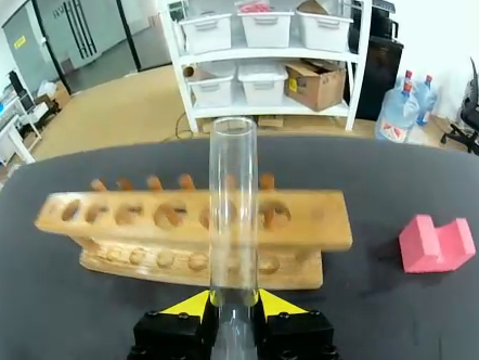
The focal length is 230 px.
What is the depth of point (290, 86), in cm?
137.2
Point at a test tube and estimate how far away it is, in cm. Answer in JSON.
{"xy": [233, 135], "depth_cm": 10.8}
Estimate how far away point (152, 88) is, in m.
2.25
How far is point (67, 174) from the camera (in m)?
0.30
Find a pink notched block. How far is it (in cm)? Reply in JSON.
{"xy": [431, 249], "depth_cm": 14.7}
